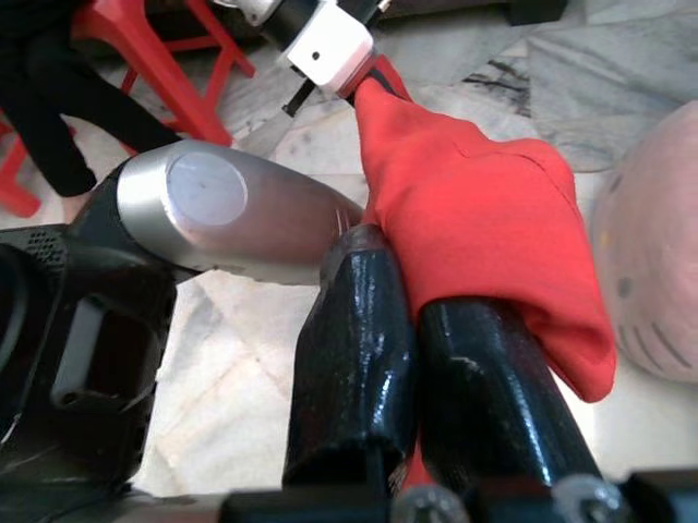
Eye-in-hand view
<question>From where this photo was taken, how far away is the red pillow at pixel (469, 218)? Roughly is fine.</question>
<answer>About 7 centimeters.</answer>
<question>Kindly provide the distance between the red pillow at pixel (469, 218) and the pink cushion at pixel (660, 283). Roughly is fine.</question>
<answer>Around 67 centimeters.</answer>
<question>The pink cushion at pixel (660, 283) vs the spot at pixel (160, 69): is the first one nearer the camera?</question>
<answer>yes</answer>
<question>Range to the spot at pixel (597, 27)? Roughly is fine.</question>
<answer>The depth is 108 centimeters.</answer>
